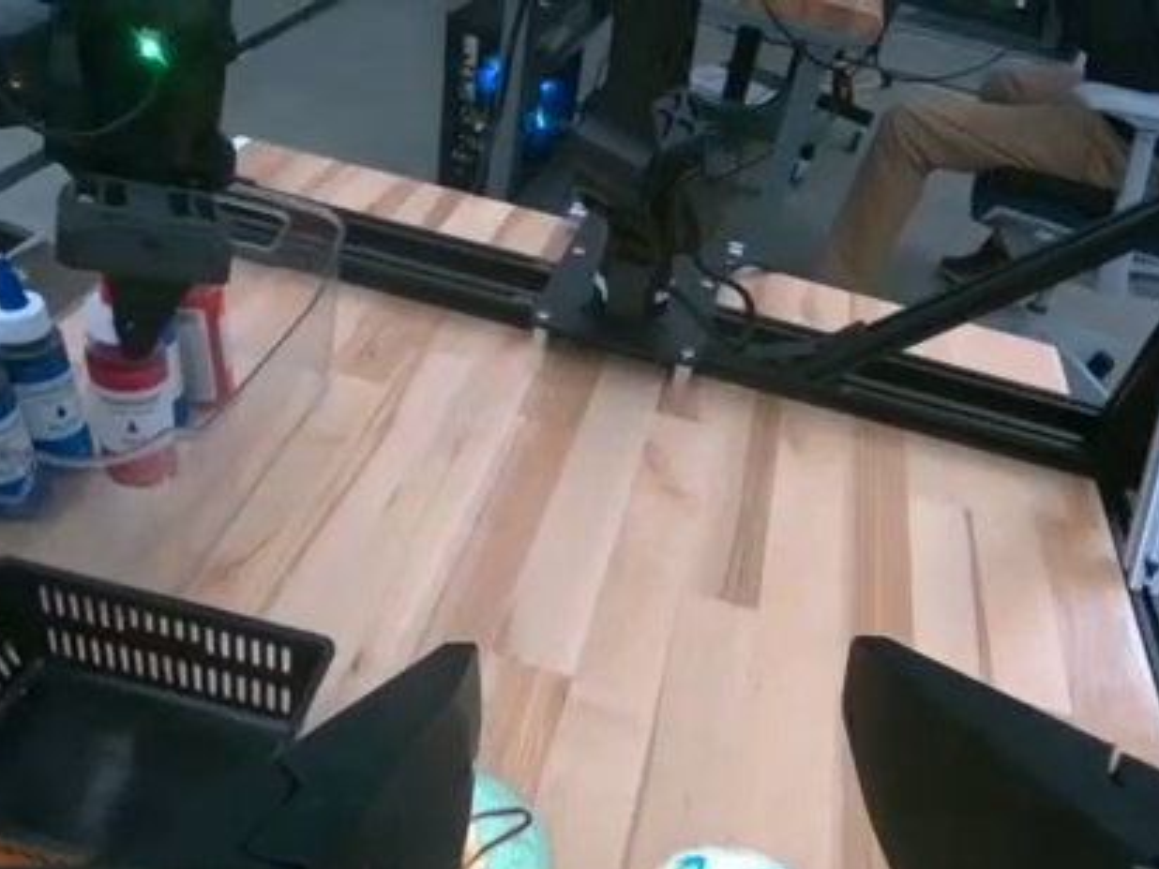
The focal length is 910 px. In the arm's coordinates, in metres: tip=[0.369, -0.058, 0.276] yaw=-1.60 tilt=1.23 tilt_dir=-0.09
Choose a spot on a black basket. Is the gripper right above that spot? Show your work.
Black basket: at (82, 721)
Spot straight below the gripper: below the image
Error right in the image ≈ -0.193 m
Error up in the image ≈ 0.174 m
Image right, in the arm's axes = (cos(yaw), sin(yaw)) = (cos(-1.60), sin(-1.60)) = (-0.029, -1.000)
Image up, in the arm's axes = (-sin(yaw), cos(yaw)) = (1.000, -0.029)
Move = error right × image right + error up × image up = -0.193 × (-0.029, -1.000) + 0.174 × (1.000, -0.029) = (0.180, 0.188) m
New position = tip + move = (0.369, -0.058) + (0.180, 0.188) = (0.549, 0.130) m
Distance to move = √(0.180² + 0.188²) = 0.260 m
Lined up (within 0.02 m)? 0.260 ≥ 0.02, so no
